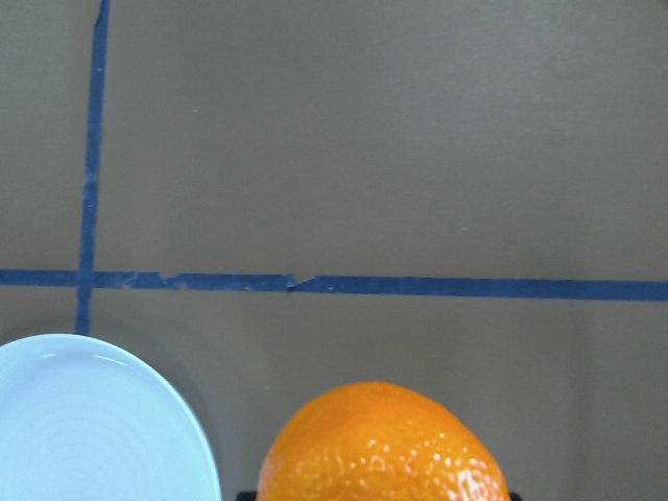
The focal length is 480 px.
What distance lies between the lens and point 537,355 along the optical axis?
0.25 metres

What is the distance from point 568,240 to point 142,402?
0.812ft

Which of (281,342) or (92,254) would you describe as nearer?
(281,342)

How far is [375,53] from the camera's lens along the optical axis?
27.6 cm

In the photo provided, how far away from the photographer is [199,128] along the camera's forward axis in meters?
0.29

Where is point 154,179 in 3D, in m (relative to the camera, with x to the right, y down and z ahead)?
(-0.108, -0.042, 0.289)

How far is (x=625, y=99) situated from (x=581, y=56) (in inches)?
1.28

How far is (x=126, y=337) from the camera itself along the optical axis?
0.28 m

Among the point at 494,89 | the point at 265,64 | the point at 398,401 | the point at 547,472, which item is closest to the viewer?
the point at 398,401

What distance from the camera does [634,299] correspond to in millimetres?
243

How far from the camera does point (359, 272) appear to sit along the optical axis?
0.27m

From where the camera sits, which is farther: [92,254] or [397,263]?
[92,254]

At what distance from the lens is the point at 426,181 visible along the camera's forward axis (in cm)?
26.5

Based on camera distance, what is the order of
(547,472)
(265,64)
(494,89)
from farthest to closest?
(265,64) → (494,89) → (547,472)

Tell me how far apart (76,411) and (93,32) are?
0.763ft

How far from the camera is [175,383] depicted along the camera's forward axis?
274 millimetres

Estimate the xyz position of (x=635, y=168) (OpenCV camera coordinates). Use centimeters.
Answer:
(15.5, -4.2, 25.0)

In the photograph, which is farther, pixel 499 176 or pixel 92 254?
pixel 92 254

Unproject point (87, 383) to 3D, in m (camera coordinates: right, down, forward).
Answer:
(-0.142, 0.077, 0.276)

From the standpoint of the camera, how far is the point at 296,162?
277 mm

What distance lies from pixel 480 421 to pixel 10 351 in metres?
0.26

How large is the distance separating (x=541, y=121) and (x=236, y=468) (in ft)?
0.82

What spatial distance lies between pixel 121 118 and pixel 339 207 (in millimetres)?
147
